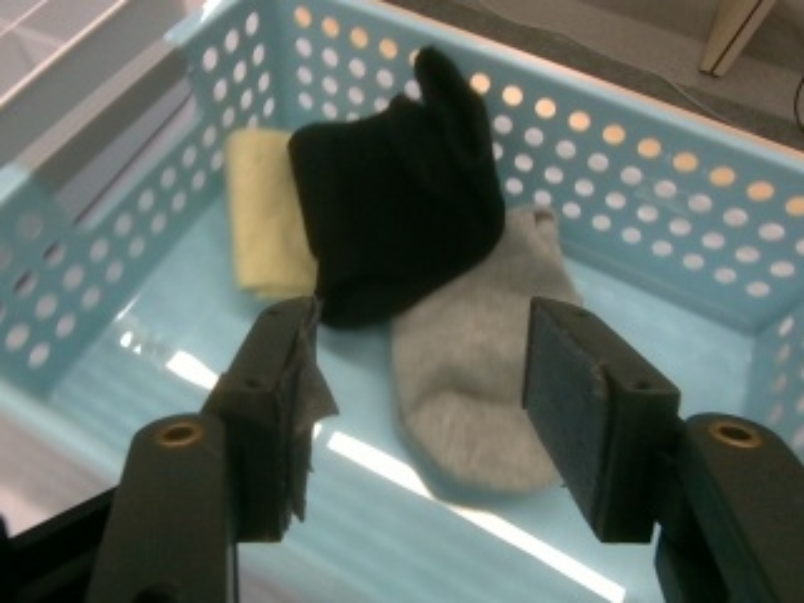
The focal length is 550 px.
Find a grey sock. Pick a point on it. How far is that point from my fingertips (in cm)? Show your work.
Where the fingertips would meet: at (413, 344), depth ≈ 11.2 cm
Grey sock: at (458, 332), depth ≈ 21.8 cm
Forward = object depth − fingertip depth = 21.8 − 11.2 = 10.6 cm
Right of the fingertips ≈ 2.7 cm
Down from the fingertips ≈ 0.3 cm
Total distance = √(forward² + right² + down²) = √(10.6² + 2.7² + 0.3²) = 10.9 cm
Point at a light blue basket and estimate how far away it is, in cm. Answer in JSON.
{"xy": [732, 247], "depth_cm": 23.7}
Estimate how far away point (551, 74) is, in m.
0.221
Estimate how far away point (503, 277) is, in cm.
22.5
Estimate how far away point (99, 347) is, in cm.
23.8
